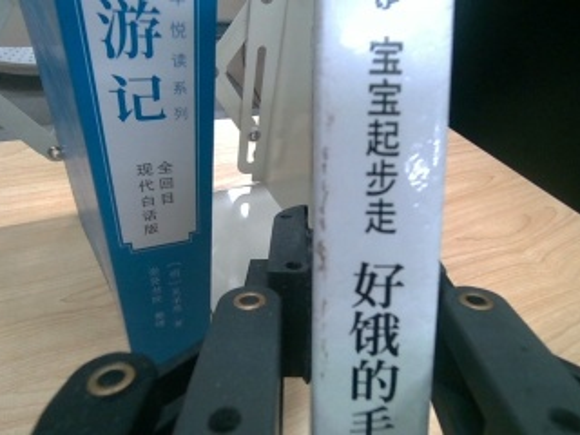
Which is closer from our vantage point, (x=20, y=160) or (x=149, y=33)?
(x=149, y=33)

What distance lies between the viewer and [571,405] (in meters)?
0.049

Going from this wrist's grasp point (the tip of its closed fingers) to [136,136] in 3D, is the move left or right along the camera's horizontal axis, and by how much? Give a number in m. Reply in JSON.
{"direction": "left", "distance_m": 0.046}

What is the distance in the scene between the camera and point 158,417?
0.062 metres

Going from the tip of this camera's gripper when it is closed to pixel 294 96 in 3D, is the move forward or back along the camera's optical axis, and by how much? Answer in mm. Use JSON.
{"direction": "forward", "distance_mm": 155}

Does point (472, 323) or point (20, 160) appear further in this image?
point (20, 160)

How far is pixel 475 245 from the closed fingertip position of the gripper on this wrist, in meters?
0.260

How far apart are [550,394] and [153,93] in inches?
3.36

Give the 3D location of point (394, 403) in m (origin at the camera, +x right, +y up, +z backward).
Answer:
(0.018, -0.031, -0.066)

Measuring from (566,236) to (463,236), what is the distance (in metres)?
0.111

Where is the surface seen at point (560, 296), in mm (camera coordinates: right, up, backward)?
(208, -61, -295)

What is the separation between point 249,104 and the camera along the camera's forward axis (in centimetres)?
29.2

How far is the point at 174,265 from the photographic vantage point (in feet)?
0.380

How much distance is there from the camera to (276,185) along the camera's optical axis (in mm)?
317

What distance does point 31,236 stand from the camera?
0.850ft

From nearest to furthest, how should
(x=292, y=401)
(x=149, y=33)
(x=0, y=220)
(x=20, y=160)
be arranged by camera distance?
(x=149, y=33) < (x=292, y=401) < (x=0, y=220) < (x=20, y=160)

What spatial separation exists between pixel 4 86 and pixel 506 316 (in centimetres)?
203.3

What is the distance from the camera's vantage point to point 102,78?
0.076 metres

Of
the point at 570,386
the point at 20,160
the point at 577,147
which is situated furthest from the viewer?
the point at 577,147

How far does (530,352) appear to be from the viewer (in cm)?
5.9

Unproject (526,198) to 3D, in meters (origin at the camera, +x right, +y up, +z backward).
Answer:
(0.245, 0.020, -0.400)

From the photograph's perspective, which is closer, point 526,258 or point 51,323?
point 51,323

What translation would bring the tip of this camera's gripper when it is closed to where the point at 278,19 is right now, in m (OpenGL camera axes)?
(-0.020, 0.138, -0.146)

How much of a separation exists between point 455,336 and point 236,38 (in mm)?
244

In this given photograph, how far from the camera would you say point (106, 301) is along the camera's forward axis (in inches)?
9.08

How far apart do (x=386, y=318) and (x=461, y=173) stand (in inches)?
15.73

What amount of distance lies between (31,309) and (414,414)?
0.741ft
